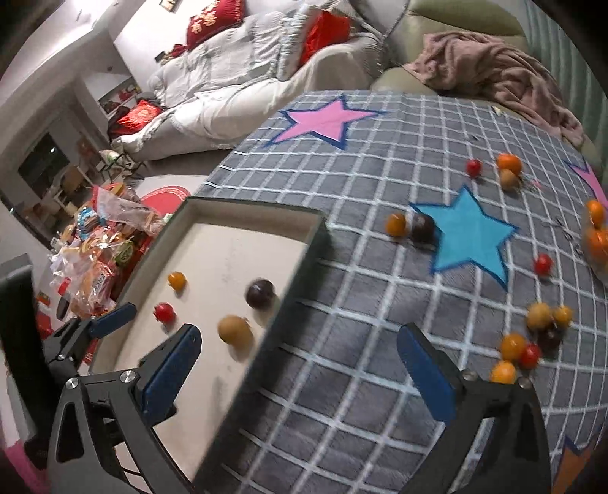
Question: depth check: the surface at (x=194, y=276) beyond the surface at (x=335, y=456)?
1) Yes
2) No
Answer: 1) Yes

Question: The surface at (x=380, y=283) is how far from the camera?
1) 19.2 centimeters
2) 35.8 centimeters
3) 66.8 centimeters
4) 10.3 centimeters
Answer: 1) 19.2 centimeters

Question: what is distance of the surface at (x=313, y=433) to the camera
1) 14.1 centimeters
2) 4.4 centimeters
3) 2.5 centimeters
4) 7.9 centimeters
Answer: 1) 14.1 centimeters

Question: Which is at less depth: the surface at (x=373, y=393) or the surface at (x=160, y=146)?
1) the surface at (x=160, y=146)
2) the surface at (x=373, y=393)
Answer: 2) the surface at (x=373, y=393)

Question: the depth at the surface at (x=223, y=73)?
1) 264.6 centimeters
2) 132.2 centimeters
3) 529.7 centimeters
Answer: 2) 132.2 centimeters

